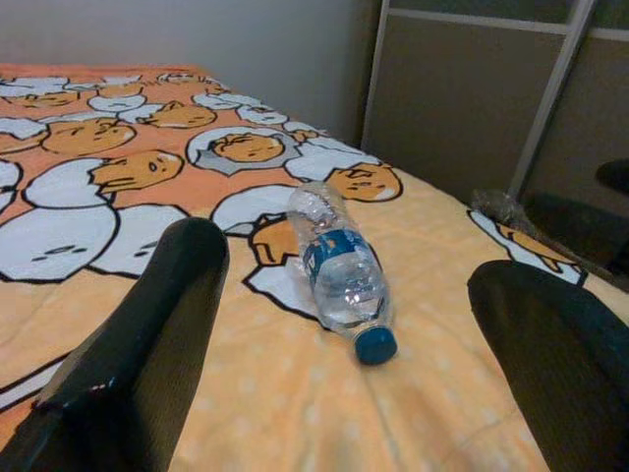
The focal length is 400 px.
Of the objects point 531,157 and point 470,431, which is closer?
point 470,431

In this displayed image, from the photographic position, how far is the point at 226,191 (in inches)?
19.84

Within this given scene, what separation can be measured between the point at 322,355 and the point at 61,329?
0.194m

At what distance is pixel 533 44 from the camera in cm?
103.2

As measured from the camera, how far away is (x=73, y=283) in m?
0.337

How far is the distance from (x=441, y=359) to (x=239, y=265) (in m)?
0.195

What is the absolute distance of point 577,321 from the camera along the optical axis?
7.0 cm

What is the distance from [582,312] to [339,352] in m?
0.240

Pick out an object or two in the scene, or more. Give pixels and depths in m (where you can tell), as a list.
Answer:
- bottle [340, 271]: 0.325 m
- dark panel [472, 99]

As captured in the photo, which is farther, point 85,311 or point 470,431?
point 85,311

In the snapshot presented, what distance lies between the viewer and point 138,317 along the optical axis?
0.066 m

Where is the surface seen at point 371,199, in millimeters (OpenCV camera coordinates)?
(67, -49, 514)

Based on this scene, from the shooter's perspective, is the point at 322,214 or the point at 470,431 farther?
the point at 322,214

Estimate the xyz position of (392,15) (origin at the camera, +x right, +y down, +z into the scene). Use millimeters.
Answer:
(242, -740, 1325)

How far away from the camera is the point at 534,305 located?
0.262ft

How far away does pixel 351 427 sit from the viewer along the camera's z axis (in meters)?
0.252

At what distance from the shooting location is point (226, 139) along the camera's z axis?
67.0 cm

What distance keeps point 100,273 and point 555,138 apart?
1.135 m
